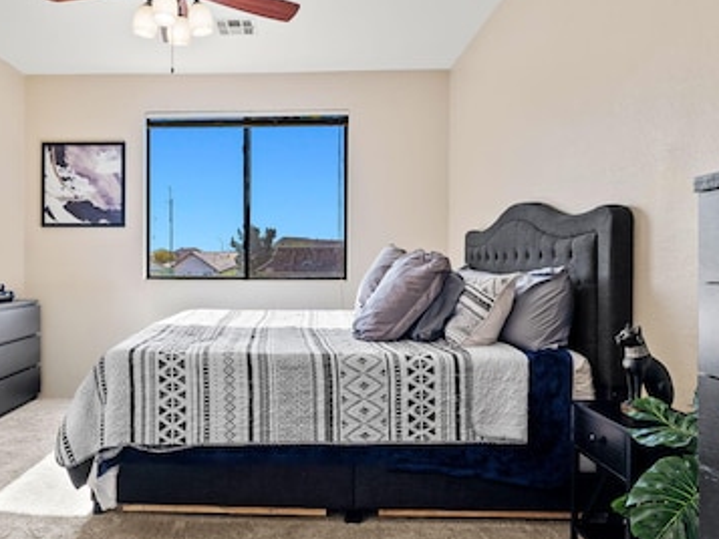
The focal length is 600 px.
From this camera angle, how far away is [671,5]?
2.19 metres

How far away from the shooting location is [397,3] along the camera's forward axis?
3.78 metres

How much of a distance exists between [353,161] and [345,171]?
0.11 m

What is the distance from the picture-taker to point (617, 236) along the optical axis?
2466 mm

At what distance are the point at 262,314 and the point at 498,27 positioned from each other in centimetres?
236

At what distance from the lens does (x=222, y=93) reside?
497cm

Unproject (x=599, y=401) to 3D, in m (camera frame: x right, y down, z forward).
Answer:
(0.86, 0.48, 2.39)

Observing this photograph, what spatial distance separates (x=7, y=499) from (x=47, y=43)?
10.5ft

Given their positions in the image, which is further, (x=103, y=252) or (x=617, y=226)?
(x=103, y=252)

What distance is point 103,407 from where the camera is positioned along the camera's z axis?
2.29 metres

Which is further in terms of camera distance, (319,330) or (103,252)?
(103,252)

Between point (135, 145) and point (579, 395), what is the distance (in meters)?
3.95

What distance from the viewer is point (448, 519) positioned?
2.55 m

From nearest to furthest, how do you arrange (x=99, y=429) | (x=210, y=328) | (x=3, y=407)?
1. (x=99, y=429)
2. (x=210, y=328)
3. (x=3, y=407)

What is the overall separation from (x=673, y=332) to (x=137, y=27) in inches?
102

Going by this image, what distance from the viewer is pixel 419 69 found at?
5.13 m

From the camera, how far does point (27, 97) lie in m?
4.79

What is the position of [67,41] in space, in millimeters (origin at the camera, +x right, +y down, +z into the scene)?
(-2120, -1664, 4068)

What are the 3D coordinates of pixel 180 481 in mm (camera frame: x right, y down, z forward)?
(-729, 858, 2362)

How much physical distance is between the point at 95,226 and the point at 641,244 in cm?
413

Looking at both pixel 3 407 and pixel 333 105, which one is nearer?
pixel 3 407

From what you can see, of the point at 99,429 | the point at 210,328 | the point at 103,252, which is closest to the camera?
the point at 99,429

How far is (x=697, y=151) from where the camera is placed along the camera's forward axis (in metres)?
2.07
